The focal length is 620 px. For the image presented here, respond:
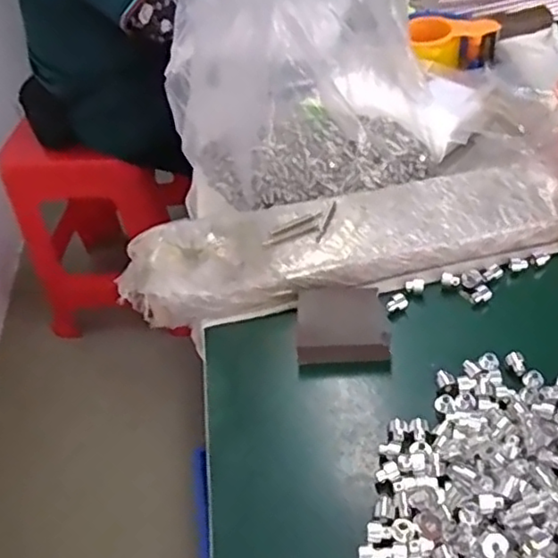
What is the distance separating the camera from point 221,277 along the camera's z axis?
0.578 m

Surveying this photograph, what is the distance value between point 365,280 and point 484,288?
114mm

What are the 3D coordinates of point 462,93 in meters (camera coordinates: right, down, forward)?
(0.238, -0.235, 0.787)

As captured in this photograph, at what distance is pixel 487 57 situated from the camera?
85.9cm

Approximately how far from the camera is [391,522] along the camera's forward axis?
420mm

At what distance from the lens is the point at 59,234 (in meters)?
1.597

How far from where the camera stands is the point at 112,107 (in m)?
1.201

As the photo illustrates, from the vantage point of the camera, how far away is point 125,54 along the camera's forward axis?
1100 mm

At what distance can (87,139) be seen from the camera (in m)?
1.267

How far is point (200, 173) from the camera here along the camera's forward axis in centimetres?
77.3

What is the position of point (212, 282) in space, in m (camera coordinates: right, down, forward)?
(-0.058, 0.006, 0.577)

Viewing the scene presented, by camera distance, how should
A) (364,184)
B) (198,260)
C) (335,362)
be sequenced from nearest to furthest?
(335,362) → (198,260) → (364,184)

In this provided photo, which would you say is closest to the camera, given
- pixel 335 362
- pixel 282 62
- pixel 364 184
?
pixel 335 362

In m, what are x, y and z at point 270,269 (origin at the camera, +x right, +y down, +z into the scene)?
(-0.005, -0.007, 0.588)

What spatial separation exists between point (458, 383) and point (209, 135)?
0.467 m

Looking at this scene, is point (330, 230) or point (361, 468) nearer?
point (361, 468)

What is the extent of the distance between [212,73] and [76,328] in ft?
3.170

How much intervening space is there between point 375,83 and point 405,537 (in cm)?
54.4

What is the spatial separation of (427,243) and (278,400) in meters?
0.212

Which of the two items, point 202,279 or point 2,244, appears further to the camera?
point 2,244

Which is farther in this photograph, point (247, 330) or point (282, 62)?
point (282, 62)

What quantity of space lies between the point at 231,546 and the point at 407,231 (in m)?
0.331

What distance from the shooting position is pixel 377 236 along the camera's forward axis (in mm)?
598
